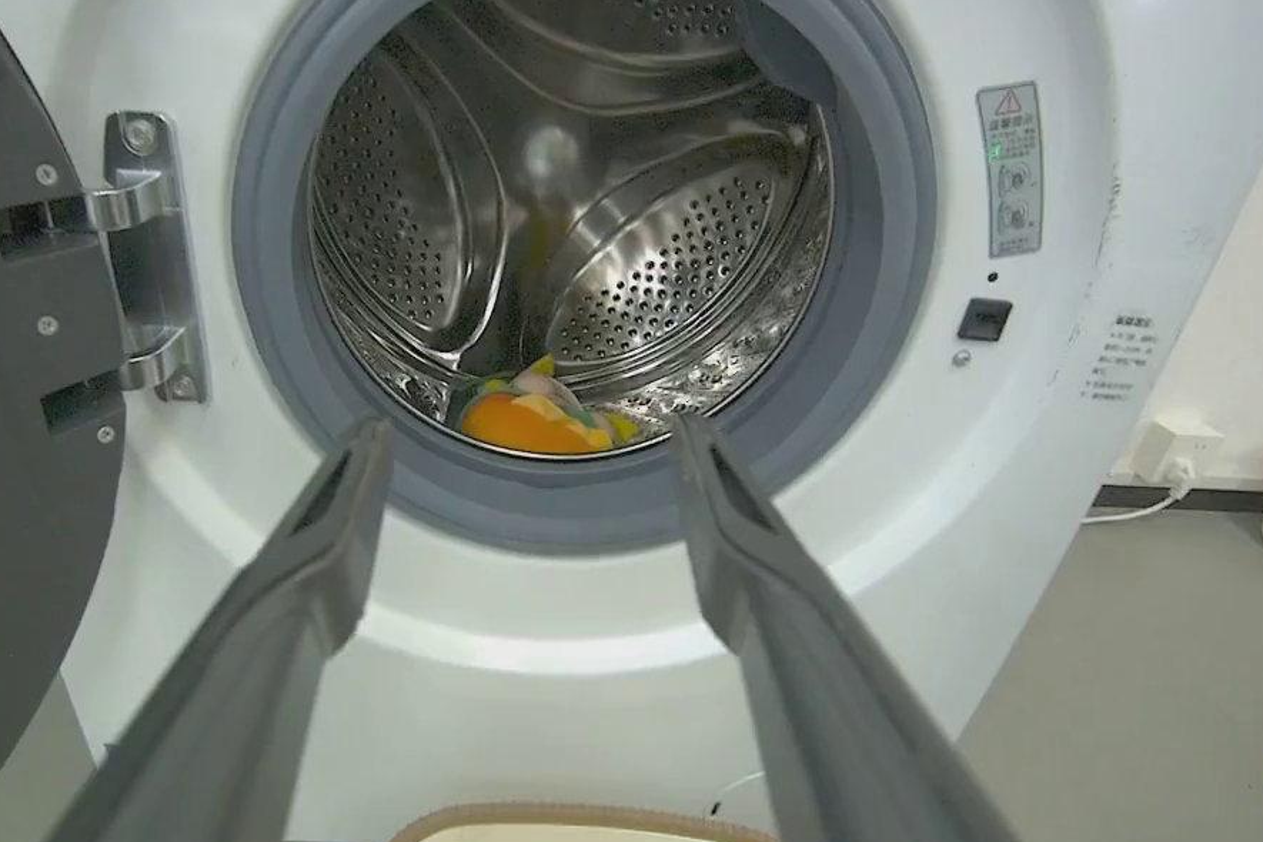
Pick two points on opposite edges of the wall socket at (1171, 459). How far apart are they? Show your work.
Actual size ≈ 10.7 cm
Opposite edges: (1158, 483), (1194, 420)
Apparent size = √((1194 - 1158)² + (483 - 420)²) = 73 px
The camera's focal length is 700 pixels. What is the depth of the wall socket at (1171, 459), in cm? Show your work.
Depth = focal length · actual size / apparent size = 700 · 10.7 / 73 = 102.6 cm
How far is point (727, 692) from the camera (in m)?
0.452
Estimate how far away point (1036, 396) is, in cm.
35.7
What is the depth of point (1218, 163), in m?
0.300
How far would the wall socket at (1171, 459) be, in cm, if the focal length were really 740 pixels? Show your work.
Depth = focal length · actual size / apparent size = 740 · 10.7 / 73 = 108.5 cm
